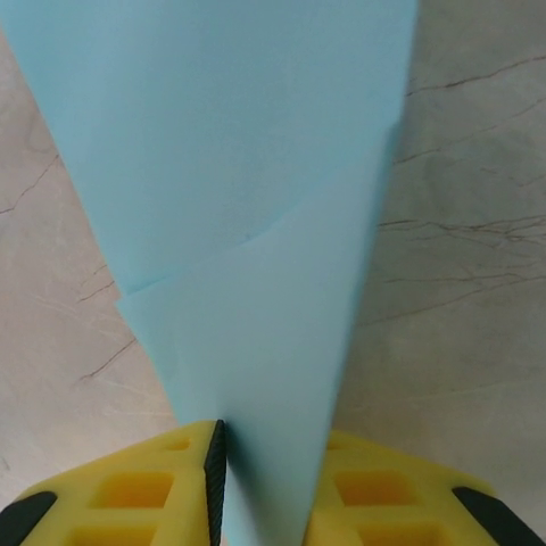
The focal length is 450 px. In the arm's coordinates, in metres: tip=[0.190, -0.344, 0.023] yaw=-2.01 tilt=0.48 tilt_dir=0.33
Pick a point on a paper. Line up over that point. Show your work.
Paper: pixel (223, 131)
Spot straight below the gripper: (252, 443)
Gap right in the image: about -0.007 m
Gap up in the image: about 0.065 m
Image right, in the arm's axes = (cos(yaw), sin(yaw)) = (cos(-2.01), sin(-2.01)) = (-0.425, -0.905)
Image up, in the arm's axes = (-sin(yaw), cos(yaw)) = (0.905, -0.425)
Move = gap right * image right + gap up * image up = -0.007 * (-0.425, -0.905) + 0.065 * (0.905, -0.425) = (0.062, -0.021) m
New position = tip + move = (0.190, -0.344) + (0.062, -0.021) = (0.252, -0.365) m
Distance to move = sqrt(0.062^2 + (-0.021)^2) = 0.065 m
Lined up before moving (within 0.02 m)? 0.065 >= 0.02, so no
